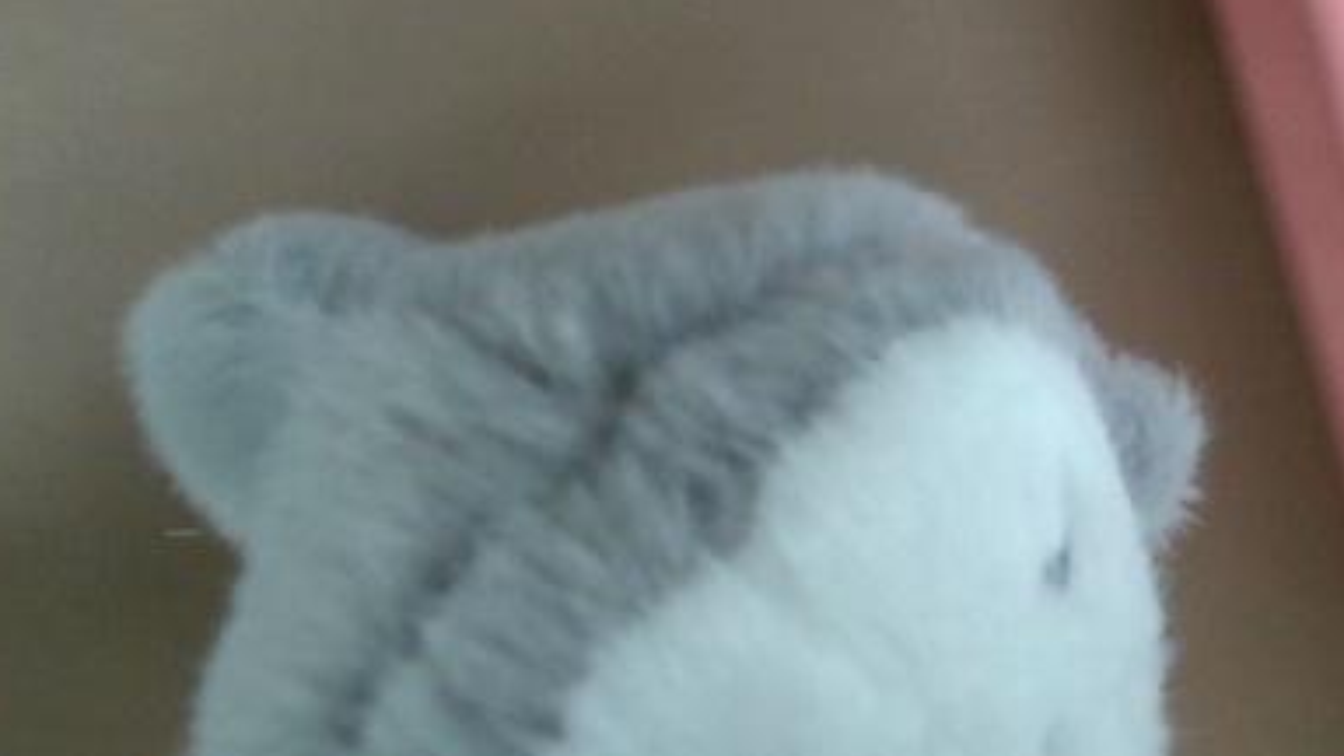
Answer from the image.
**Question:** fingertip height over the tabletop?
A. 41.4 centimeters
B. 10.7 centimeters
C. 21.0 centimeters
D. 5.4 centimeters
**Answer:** C

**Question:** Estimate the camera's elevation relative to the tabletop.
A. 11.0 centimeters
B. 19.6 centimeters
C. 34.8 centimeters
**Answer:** C

